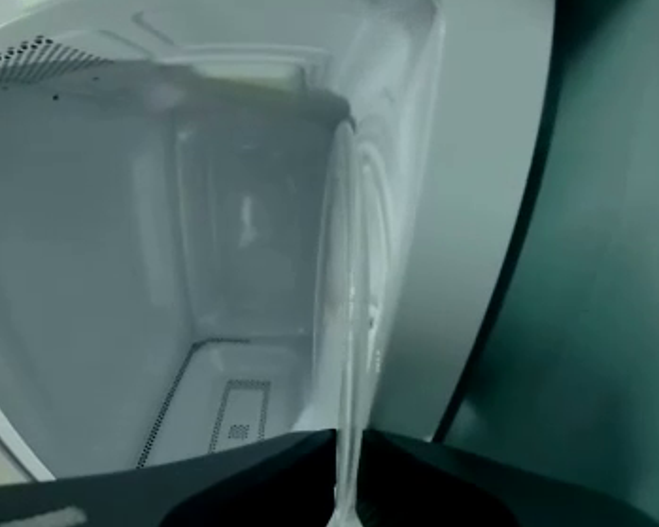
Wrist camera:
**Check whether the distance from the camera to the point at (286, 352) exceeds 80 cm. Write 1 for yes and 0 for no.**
0

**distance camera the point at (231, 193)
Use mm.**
344 mm.

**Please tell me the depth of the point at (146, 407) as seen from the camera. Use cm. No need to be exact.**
25 cm.

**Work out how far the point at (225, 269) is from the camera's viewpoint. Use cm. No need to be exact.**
38 cm.

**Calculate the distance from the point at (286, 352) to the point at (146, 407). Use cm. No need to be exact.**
19 cm.

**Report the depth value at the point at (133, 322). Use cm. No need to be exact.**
27 cm.

